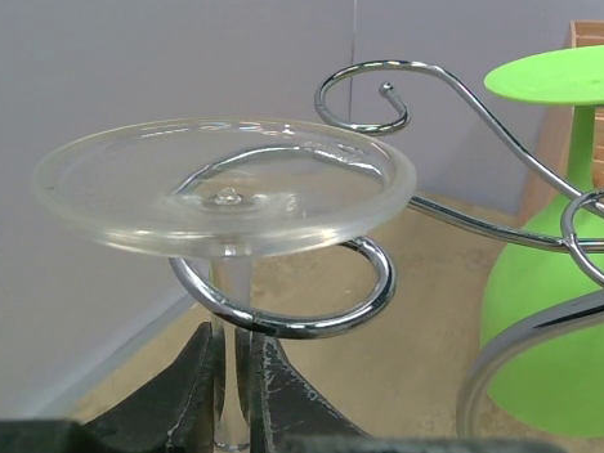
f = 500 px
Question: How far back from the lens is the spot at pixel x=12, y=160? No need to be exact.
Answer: Its depth is about 0.39 metres.

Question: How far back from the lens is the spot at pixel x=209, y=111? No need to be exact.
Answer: Its depth is about 0.58 metres.

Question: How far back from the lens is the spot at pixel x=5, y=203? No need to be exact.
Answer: Its depth is about 0.39 metres.

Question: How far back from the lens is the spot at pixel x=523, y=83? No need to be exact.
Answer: Its depth is about 0.20 metres.

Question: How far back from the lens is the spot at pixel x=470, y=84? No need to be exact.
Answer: Its depth is about 0.76 metres.

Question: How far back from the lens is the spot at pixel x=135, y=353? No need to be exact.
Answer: Its depth is about 0.53 metres.

